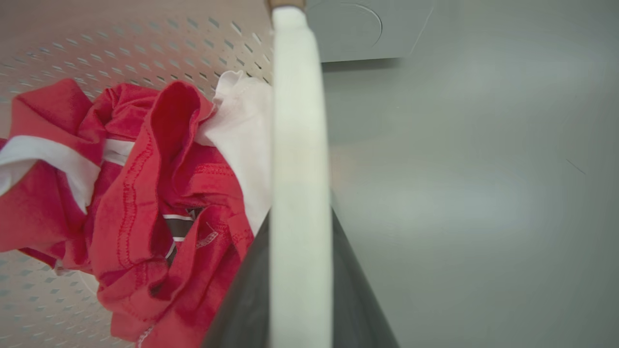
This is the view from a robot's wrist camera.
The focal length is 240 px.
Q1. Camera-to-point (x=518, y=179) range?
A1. Roughly 23.0 centimeters

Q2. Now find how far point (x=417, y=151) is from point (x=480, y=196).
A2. Roughly 7.5 centimeters

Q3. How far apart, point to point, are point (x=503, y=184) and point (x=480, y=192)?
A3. Roughly 2.5 centimeters

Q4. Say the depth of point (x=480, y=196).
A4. Roughly 22.9 centimeters

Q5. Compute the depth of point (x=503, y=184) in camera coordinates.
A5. Roughly 23.0 centimeters

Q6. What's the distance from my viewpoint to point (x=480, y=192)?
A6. Roughly 23.0 centimeters

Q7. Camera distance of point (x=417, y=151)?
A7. Roughly 23.8 centimeters

